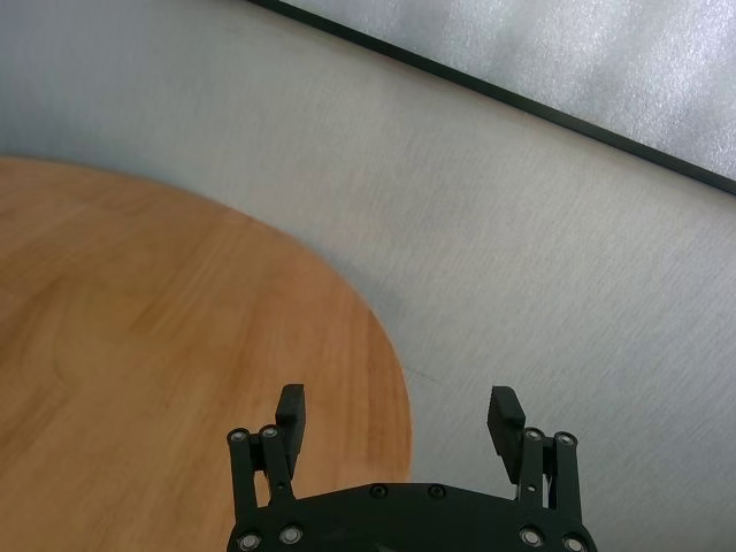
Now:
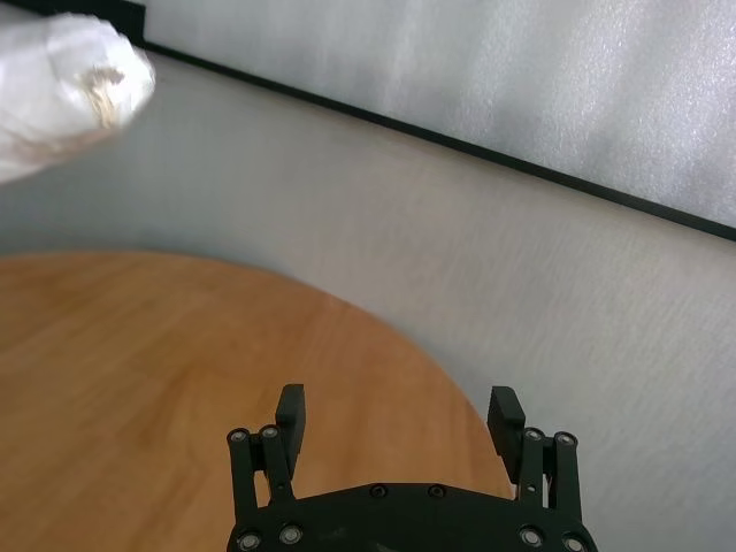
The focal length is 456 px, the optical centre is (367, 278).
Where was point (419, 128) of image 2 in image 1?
[320, 18]
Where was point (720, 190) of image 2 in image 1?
[615, 98]
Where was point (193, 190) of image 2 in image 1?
[65, 86]
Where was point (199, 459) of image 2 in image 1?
[66, 374]
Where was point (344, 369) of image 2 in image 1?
[242, 282]
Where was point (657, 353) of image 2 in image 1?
[550, 262]
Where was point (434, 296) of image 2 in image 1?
[340, 208]
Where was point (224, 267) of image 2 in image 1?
[108, 177]
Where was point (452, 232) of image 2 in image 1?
[358, 140]
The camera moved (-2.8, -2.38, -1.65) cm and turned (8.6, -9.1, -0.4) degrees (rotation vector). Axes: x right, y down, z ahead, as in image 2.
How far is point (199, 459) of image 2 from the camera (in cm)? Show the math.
In image 1: (66, 374)
Lens distortion: small
With the camera's turn undone = (66, 374) rotated by (-8.6, 9.1, 0.4) degrees = (150, 435)
Shift in x = 150 - 199 = -49 px
Pixels from centre = 150 - 367 = -217 px
Depth = (focal length × move right - pixels from centre × move ahead) / shift = (456 × (-2.8) - (-217) × (-1.65)) / (-49) = (-1276.8 - 358.05) / (-49) = -1634.85 / (-49) = 33.4 cm
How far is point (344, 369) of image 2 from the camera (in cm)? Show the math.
In image 1: (242, 282)
Lens distortion: small
With the camera's turn undone = (242, 282) rotated by (-8.6, 9.1, 0.4) degrees = (316, 349)
Shift in x = 316 - 344 = -28 px
Pixels from centre = 316 - 367 = -51 px
Depth = (focal length × move right - pixels from centre × move ahead) / shift = (456 × (-2.8) - (-51) × (-1.65)) / (-28) = (-1276.8 - 84.15) / (-28) = -1360.95 / (-28) = 48.6 cm
